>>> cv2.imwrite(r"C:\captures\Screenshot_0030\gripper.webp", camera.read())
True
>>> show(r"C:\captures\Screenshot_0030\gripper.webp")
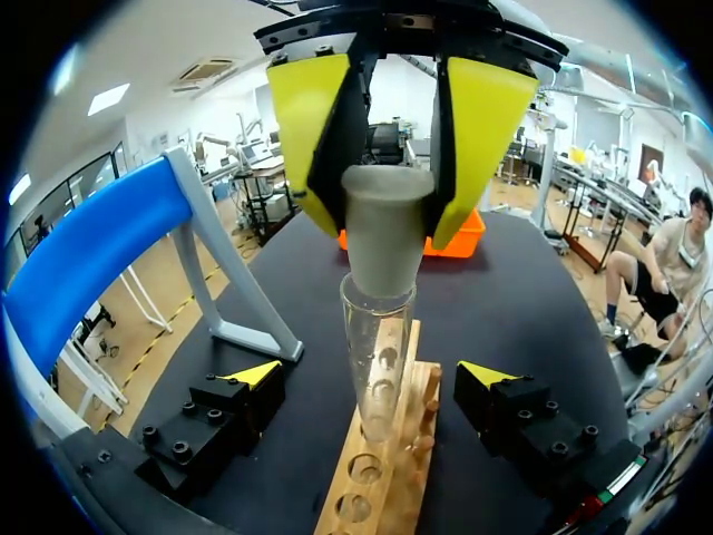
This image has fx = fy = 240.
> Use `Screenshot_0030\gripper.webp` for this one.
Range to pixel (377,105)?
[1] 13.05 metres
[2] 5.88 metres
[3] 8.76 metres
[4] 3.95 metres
4
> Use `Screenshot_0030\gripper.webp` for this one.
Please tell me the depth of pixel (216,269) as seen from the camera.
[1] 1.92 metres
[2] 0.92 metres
1
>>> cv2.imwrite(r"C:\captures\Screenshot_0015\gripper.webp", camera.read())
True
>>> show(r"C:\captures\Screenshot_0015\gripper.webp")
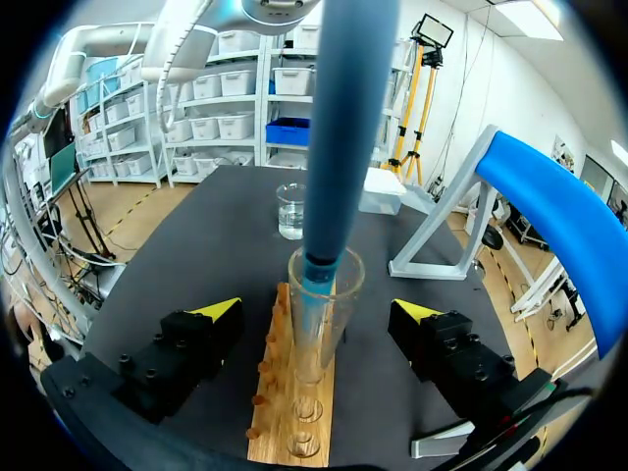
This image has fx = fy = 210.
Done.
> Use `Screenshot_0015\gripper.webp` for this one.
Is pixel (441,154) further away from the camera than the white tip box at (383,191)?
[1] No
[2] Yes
2
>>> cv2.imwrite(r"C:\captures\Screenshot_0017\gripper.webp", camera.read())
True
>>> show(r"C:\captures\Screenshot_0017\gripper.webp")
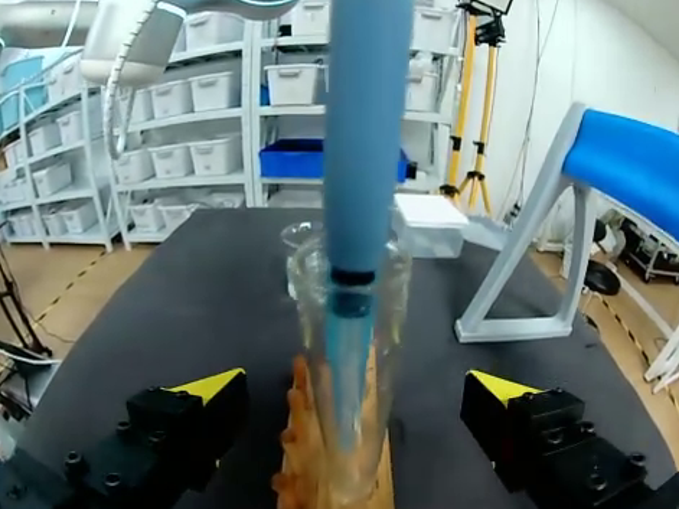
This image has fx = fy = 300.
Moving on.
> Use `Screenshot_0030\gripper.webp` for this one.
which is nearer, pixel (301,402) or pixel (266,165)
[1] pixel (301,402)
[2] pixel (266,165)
1
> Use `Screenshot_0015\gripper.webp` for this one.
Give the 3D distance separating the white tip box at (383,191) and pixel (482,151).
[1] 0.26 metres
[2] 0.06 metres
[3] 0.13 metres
1
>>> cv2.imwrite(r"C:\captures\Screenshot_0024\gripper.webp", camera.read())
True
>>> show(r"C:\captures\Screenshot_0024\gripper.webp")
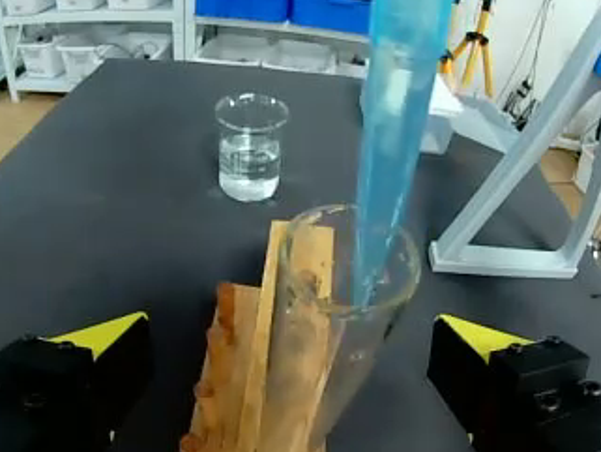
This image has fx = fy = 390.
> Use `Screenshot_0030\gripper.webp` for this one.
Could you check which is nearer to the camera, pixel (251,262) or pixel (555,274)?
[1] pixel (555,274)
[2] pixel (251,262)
1
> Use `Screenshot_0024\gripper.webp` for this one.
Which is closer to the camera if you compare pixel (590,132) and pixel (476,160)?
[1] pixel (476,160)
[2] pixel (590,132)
1
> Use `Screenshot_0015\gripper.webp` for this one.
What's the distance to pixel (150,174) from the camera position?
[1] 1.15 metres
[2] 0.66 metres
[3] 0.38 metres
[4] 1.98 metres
4
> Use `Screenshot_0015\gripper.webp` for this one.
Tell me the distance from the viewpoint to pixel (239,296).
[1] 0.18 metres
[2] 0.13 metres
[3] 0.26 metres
3
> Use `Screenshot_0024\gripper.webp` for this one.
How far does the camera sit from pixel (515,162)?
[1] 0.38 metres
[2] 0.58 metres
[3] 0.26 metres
3
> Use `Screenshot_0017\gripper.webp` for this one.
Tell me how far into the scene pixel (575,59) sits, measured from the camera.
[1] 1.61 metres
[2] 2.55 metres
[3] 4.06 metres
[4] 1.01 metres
1
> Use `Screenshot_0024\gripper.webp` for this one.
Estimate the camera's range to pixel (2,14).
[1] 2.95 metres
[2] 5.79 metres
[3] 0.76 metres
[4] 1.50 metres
4
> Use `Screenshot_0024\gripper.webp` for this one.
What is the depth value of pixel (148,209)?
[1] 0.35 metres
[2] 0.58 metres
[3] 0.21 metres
1
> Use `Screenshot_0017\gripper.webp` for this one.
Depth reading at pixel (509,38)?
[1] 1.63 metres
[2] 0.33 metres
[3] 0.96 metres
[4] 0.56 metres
1
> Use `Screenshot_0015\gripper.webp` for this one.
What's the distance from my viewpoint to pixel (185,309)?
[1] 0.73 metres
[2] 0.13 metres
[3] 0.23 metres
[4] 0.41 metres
3
